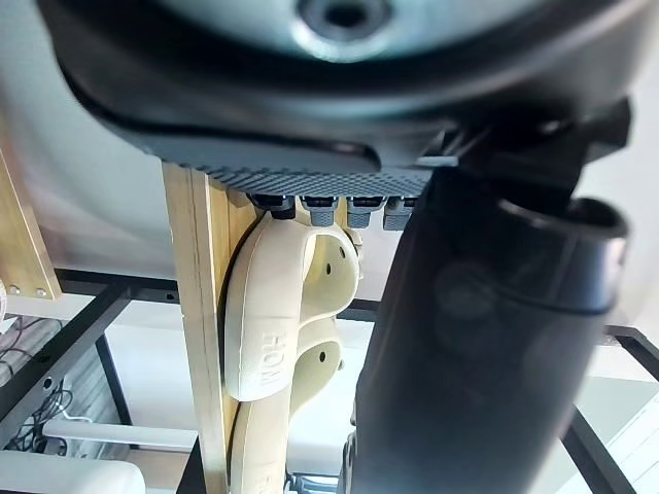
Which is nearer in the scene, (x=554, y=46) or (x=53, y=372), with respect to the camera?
(x=554, y=46)

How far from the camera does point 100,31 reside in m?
0.041

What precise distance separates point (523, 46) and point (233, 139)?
44 millimetres

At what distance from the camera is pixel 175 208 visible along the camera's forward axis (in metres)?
0.083

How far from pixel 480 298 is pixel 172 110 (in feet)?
0.192

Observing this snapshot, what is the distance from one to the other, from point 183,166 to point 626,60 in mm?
76

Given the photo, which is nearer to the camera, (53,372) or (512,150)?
(512,150)

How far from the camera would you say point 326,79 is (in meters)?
0.044

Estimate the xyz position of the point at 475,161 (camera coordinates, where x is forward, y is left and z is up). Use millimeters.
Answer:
(50, -22, 16)

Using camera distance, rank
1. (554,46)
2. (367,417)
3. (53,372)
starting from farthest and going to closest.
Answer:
(53,372)
(367,417)
(554,46)

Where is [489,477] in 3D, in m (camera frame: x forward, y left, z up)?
(0.054, -0.026, -0.038)

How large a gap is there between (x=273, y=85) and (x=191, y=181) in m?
0.043

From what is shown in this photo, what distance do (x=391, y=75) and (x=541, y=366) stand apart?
0.050 metres

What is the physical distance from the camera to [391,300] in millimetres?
64

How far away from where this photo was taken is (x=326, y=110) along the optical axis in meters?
0.046

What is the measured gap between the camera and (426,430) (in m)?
0.056

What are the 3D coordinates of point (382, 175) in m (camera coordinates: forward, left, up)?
(0.063, -0.008, 0.018)

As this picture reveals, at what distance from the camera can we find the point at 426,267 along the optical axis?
0.056 metres

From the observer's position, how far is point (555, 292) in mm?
46

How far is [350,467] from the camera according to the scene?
8.2cm

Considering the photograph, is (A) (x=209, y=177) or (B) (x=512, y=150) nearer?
(B) (x=512, y=150)

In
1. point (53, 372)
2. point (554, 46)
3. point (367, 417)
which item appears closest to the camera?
point (554, 46)

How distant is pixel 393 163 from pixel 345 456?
0.086m
